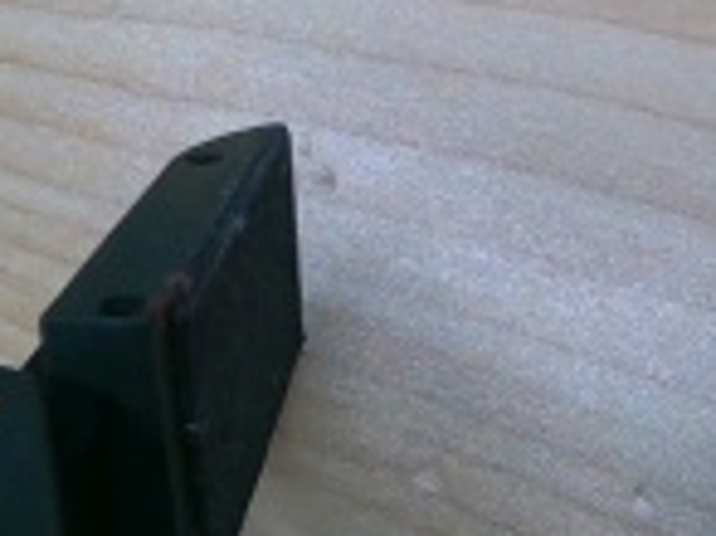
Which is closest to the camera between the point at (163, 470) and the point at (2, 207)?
the point at (163, 470)
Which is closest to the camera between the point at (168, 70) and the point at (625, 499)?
the point at (625, 499)
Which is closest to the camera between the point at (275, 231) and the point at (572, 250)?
the point at (275, 231)
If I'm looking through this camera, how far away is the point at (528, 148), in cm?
approximately 12.3 centimetres
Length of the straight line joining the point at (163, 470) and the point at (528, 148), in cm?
approximately 6.7 centimetres
